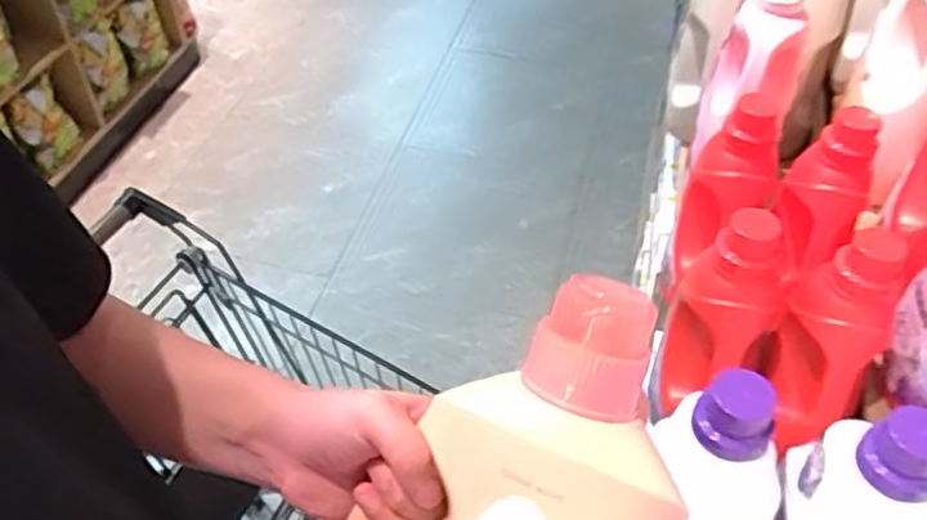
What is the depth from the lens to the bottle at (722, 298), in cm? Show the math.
Opposite edges: (783, 226), (659, 396)
Real size across the view ≈ 22.9 cm
Size in the image = √((783 − 659)² + (396 − 226)²) = 210 px
Focal length ≈ 770 px
Distance from the camera = focal length × real size ÷ size in the image = 770 × 22.9 ÷ 210 = 84.0 cm
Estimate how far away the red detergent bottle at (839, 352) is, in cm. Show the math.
Opposite edges: (870, 228), (793, 446)
Real size across the view ≈ 24.2 cm
Size in the image = √((870 − 793)² + (446 − 228)²) = 231 px
Distance from the camera = focal length × real size ÷ size in the image = 770 × 24.2 ÷ 231 = 80.7 cm
